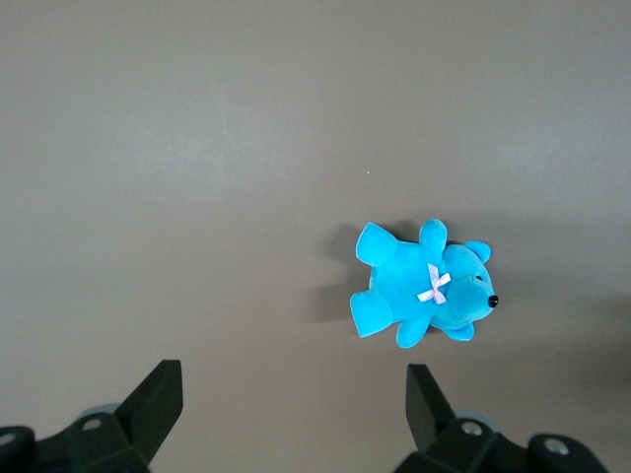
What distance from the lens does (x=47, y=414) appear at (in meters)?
0.617

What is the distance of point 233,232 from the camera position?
55.2 cm

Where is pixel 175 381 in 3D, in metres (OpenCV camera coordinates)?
(-0.052, 0.051, 0.138)

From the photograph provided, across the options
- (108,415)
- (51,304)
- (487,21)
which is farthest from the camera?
(51,304)

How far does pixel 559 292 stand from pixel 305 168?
1.328ft

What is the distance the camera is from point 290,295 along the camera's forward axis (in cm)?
56.4

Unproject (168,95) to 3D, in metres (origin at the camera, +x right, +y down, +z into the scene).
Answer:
(-0.206, -0.201, 0.522)

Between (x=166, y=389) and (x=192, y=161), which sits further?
(x=192, y=161)

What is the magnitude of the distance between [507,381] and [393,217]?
1.000ft

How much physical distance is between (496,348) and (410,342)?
5.55 inches

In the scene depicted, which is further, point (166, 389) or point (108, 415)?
point (166, 389)

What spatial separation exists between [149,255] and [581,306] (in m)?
0.633

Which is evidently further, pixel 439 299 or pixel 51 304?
pixel 51 304

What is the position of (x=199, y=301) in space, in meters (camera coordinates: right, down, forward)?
(-0.177, 0.089, 0.571)

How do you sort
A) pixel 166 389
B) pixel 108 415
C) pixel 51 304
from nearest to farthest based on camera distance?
pixel 108 415 < pixel 166 389 < pixel 51 304

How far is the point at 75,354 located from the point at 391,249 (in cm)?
51.2

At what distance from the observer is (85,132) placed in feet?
1.752

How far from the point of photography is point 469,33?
0.494 meters

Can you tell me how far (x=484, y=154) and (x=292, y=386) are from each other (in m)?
0.440

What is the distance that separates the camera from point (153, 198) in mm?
547

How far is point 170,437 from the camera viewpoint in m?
0.642

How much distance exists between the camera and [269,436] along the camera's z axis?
60.5cm

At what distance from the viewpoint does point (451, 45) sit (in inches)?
19.58
